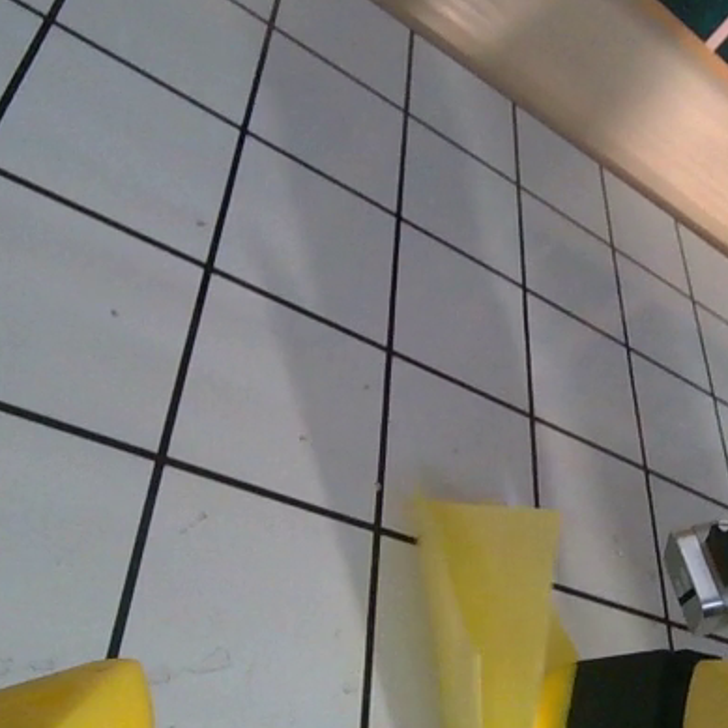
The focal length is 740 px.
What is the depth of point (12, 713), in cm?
7.5
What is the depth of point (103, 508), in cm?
26.2
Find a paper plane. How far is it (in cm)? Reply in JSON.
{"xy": [495, 685], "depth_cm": 29.1}
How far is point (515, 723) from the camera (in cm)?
28.6
